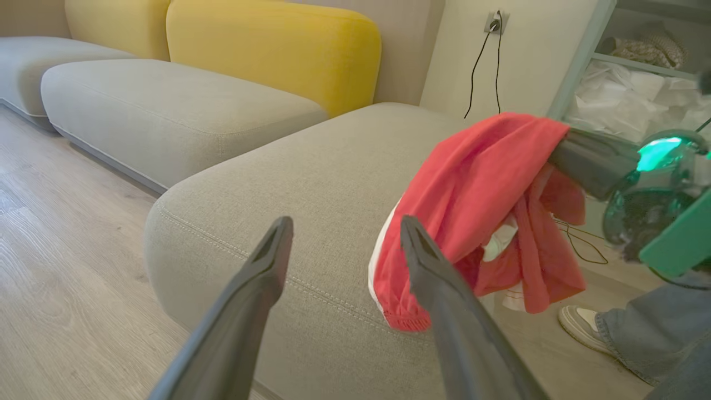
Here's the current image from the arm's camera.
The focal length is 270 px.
Ranking the surface at (206, 148) and the surface at (544, 163) by depth, the farther comes out as the surface at (206, 148).
The picture puts the surface at (176, 126) at a depth of 73 cm.
The surface at (595, 344) appears at a camera distance of 65 cm.
The distance from the camera to the surface at (592, 238) comes out to 110 cm.
